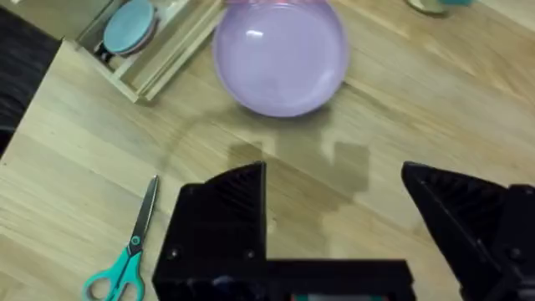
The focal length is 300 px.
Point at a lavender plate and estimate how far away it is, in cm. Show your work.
Pixel: (281, 53)
Endpoints: (215, 58), (348, 58)
Size in the image = 348 − 215 = 133 px
True size ≈ 17.5 cm
Distance from the camera = focal length × true size / size in the image = 300 × 17.5 / 133 = 39.5 cm
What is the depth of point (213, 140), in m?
0.424
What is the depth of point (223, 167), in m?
0.424
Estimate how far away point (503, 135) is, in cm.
42.2
